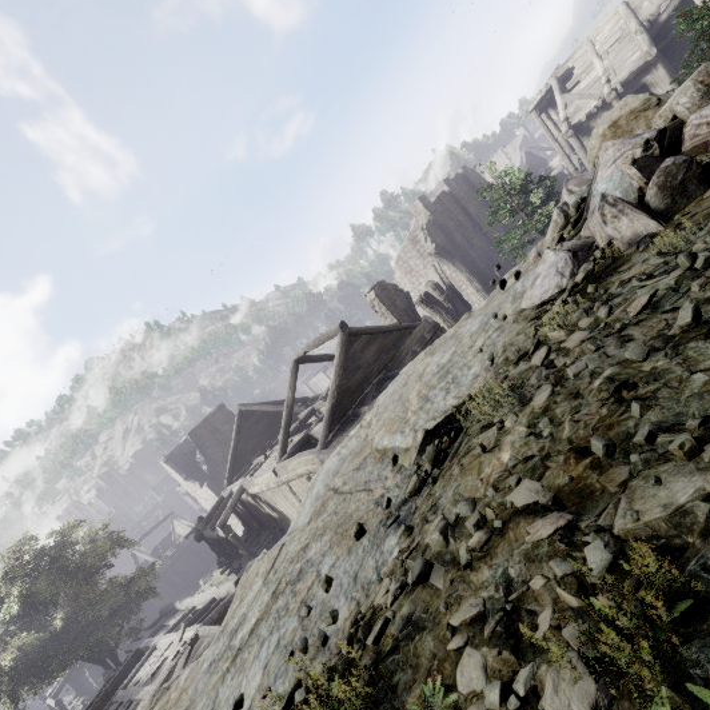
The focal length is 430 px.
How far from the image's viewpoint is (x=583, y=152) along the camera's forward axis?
26.1 metres

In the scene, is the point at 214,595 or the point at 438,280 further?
the point at 438,280

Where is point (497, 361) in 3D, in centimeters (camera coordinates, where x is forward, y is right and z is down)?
(345, 115, 6)

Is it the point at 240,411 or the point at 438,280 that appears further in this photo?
the point at 438,280

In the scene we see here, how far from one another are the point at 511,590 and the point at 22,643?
27.2 metres

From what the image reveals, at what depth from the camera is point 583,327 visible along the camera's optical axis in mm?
2696

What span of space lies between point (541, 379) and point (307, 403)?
2959 centimetres

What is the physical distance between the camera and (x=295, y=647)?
2.51 meters

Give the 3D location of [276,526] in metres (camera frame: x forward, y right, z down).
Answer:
(23.03, -4.28, 9.46)

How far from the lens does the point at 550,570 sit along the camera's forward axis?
1.41 metres

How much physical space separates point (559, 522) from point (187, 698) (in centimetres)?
329

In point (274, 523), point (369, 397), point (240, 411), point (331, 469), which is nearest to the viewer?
point (331, 469)

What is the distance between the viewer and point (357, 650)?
1.97 metres

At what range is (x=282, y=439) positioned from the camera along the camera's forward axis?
1966cm

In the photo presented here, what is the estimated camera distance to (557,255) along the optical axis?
12.6 feet

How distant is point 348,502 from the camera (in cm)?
367

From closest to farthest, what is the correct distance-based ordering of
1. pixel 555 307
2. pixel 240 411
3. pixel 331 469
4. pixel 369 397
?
pixel 555 307 < pixel 331 469 < pixel 369 397 < pixel 240 411

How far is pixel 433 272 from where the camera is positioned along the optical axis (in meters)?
31.3

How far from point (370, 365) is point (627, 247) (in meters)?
15.0

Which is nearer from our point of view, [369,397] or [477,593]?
[477,593]

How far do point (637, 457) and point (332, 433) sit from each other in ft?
48.3

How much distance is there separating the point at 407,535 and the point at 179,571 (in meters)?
44.9

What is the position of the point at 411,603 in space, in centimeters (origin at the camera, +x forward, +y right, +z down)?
(189, 26, 114)
